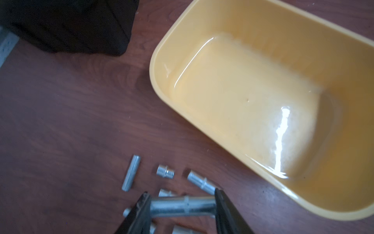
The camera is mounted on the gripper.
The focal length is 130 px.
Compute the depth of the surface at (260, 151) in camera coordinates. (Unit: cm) 17.8 centimetres
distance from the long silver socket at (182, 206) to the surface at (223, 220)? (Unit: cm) 2.6 centimetres
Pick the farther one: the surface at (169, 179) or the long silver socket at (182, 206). The surface at (169, 179)
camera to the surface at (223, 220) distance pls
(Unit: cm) 7.4 centimetres
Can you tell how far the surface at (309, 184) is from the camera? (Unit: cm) 15.9 centimetres
